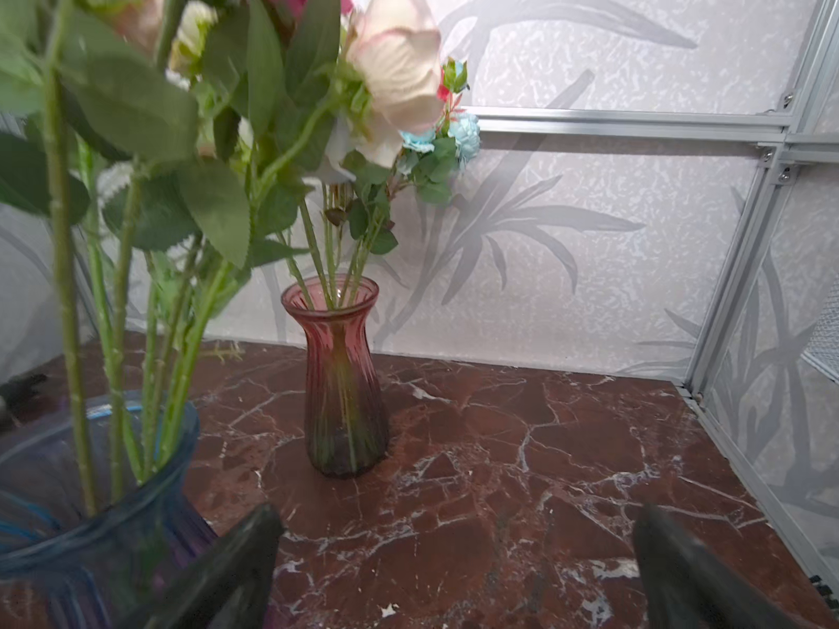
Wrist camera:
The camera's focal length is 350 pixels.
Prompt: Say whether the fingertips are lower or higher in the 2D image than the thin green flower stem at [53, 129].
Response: lower

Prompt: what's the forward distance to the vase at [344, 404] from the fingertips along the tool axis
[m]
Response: 0.253

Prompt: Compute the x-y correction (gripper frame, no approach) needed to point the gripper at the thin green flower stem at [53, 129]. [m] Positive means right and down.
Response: (-0.126, -0.088)

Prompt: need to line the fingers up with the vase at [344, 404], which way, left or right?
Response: left

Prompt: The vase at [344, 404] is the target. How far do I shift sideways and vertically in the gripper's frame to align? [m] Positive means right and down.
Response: (-0.126, 0.174)

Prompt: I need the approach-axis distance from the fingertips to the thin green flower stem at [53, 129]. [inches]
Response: 2.3

